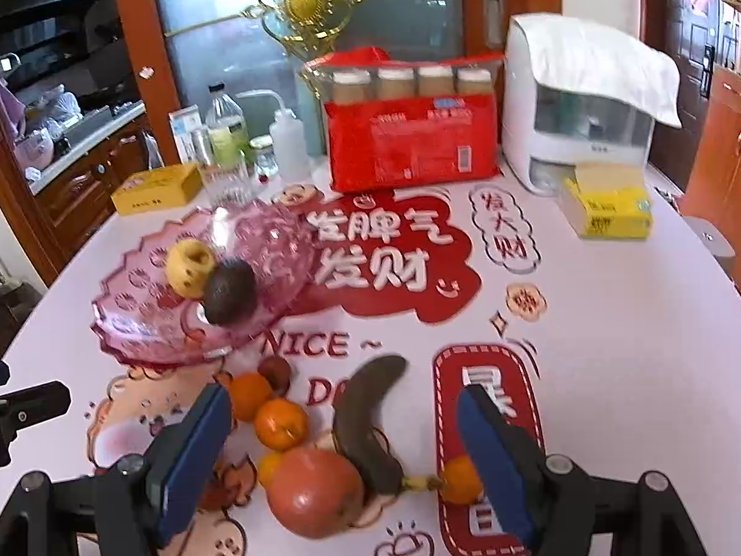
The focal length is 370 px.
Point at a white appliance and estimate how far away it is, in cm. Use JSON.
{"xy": [586, 93], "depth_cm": 38.3}
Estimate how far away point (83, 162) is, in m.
1.266
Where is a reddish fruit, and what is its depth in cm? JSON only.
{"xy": [317, 492], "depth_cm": 21.2}
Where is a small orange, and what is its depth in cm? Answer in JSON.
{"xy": [279, 421], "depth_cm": 27.9}
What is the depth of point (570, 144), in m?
0.455
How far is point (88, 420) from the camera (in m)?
0.324
